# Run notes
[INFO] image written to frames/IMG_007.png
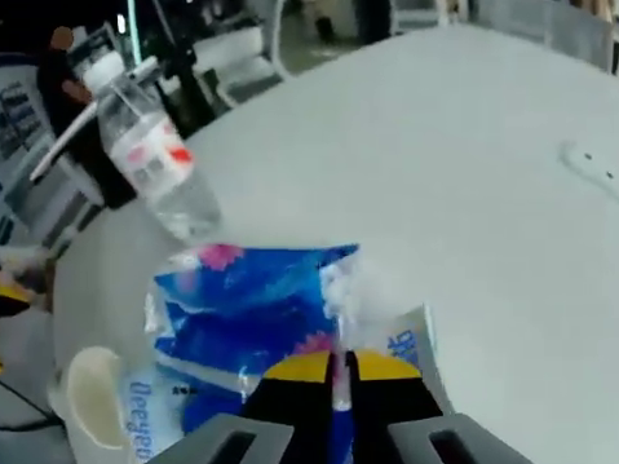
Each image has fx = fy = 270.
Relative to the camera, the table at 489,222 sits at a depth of 0.168 m.
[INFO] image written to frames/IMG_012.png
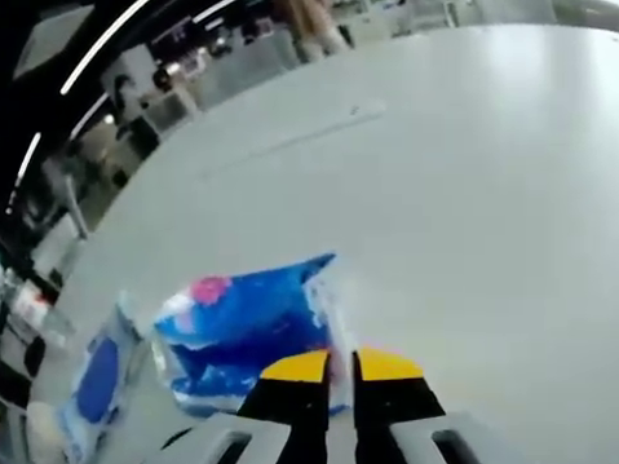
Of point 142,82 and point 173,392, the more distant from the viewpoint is point 142,82.
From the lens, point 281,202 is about 0.274 m away.
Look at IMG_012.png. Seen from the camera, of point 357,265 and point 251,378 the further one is point 357,265.
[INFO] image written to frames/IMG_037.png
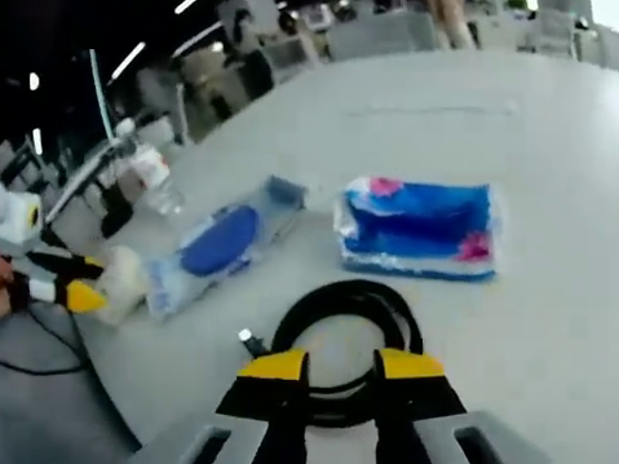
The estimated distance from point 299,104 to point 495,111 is 0.453 m.
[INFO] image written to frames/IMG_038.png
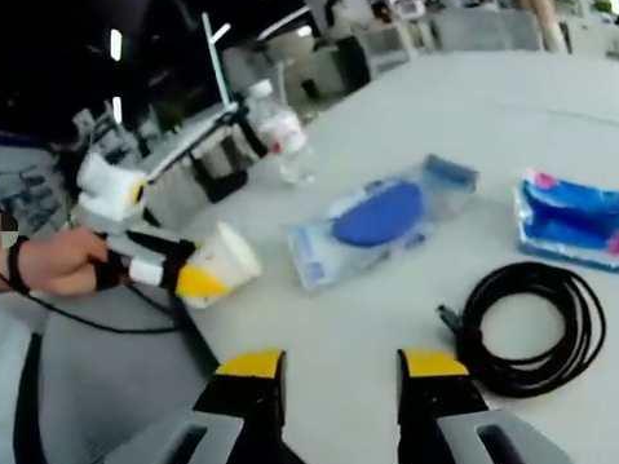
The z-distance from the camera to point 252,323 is 0.269 m.
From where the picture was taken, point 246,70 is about 3.924 m away.
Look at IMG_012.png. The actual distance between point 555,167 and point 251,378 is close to 0.283 m.
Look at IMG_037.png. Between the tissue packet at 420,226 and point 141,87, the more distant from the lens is point 141,87.
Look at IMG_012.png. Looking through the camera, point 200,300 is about 0.204 m away.
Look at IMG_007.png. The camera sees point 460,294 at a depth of 0.146 m.
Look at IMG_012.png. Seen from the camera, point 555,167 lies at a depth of 0.158 m.
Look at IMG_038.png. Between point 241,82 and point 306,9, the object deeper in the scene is point 241,82.
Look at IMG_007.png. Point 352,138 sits 0.271 m from the camera.
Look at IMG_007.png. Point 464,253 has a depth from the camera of 0.160 m.
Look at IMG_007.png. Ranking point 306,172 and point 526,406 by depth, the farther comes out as point 306,172.
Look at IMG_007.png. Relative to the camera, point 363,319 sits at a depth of 0.153 m.
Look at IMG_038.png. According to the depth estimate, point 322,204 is 0.372 m from the camera.
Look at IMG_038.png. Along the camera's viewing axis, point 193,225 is 0.536 m out.
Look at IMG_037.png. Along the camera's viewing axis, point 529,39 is 1.711 m out.
